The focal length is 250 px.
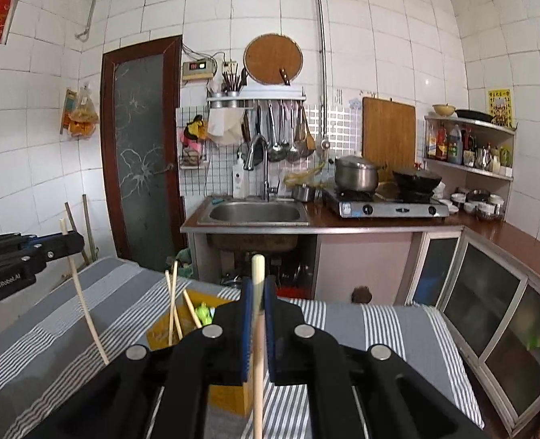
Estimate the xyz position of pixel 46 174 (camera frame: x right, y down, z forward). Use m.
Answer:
(-1.468, -0.297, 1.116)

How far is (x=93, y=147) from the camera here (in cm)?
145.7

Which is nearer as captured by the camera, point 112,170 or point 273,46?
point 273,46

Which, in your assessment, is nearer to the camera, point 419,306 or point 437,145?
point 419,306

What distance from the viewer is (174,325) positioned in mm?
343

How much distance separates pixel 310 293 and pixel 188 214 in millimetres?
964

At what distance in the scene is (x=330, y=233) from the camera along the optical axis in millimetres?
1114

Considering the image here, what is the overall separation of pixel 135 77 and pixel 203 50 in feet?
1.711

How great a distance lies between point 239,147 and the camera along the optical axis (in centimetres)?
149.4

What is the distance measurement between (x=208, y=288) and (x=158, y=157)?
1.245 metres

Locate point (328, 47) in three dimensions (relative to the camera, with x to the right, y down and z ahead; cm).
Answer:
(40.2, -112.6, 131.2)

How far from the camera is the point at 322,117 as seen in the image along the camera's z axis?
1.450 meters

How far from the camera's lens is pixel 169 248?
1.738m

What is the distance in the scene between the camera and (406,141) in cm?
148.9

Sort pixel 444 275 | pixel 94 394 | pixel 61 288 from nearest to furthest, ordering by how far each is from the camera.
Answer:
pixel 94 394
pixel 61 288
pixel 444 275

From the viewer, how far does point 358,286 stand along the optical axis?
1258mm

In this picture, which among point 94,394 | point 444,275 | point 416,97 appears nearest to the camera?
point 94,394

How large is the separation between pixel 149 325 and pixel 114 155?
151.7 centimetres

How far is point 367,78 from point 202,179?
1.309 metres

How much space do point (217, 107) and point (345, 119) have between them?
80.4 cm

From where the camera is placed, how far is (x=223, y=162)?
154.0 centimetres

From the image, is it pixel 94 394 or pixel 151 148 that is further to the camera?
pixel 151 148

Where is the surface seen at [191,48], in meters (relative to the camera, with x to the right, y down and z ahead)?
(-0.499, -1.124, 1.283)
